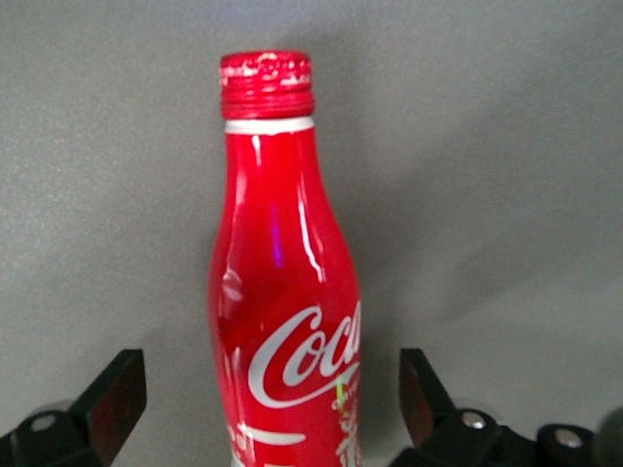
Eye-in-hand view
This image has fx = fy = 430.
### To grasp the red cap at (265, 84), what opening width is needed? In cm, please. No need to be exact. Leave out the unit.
2

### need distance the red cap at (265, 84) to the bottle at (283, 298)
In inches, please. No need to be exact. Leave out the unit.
2

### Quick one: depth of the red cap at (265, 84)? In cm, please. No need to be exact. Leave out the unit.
11

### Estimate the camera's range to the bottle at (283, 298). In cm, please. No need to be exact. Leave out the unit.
12

